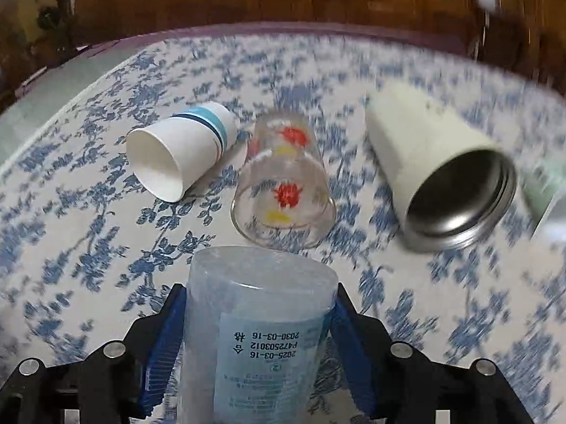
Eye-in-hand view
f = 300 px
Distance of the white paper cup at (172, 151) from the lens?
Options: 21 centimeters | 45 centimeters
21 centimeters
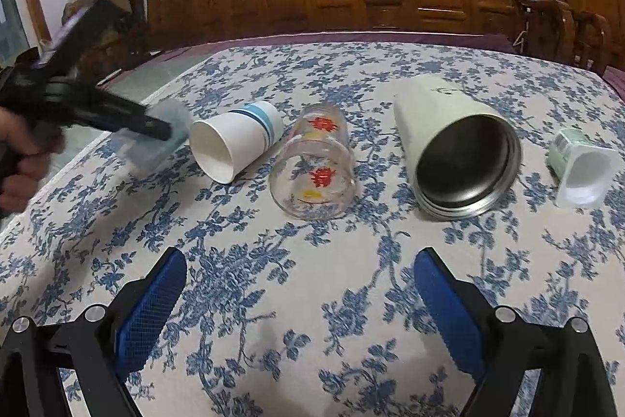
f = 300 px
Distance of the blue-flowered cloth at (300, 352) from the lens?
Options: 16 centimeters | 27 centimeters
16 centimeters
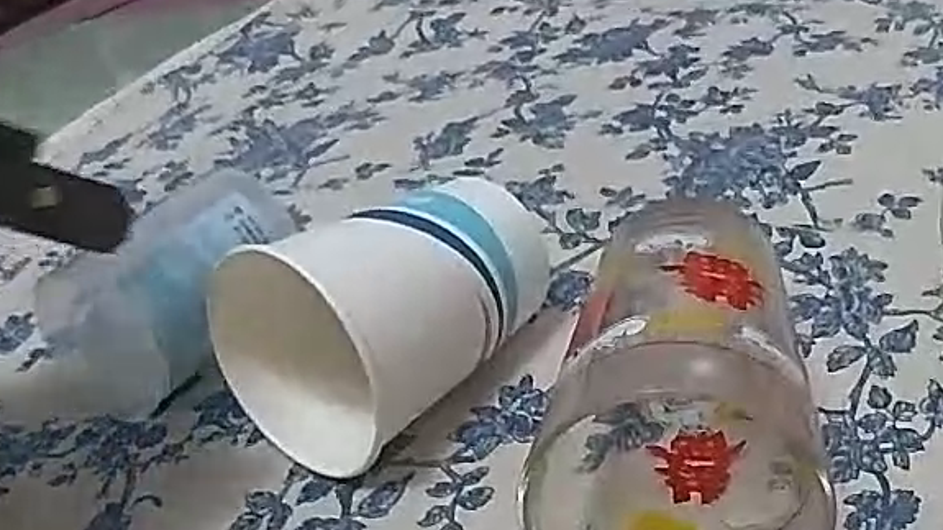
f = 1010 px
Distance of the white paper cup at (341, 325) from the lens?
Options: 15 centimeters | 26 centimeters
26 centimeters
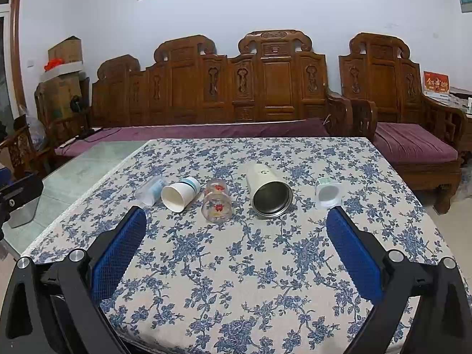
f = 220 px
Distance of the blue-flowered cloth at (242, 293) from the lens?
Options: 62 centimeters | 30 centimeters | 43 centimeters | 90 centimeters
30 centimeters
